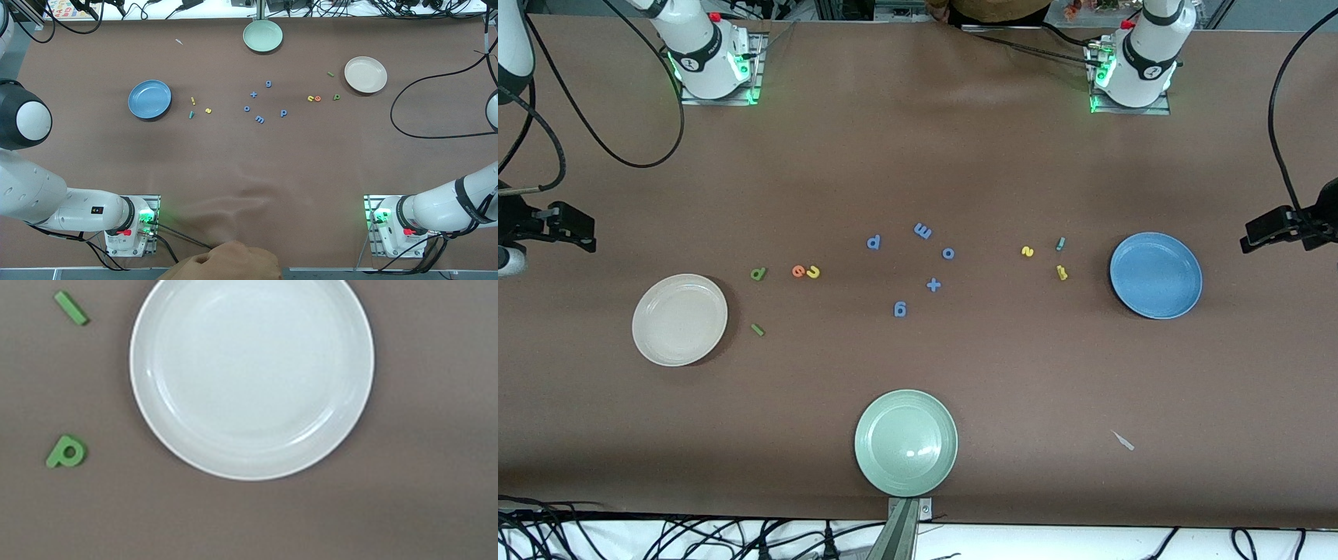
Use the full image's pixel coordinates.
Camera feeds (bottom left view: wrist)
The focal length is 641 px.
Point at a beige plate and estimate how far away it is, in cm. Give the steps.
Location: (254, 358)
Edge pixels: (129, 359), (373, 359)
Apparent size = 373 - 129 = 244 px
Physical size: about 19.8 cm
Distance = focal length * physical size / apparent size = 641 * 19.8 / 244 = 52.0 cm
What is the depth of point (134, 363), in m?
0.516
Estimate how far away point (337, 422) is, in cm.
53.4
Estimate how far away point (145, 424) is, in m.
0.549
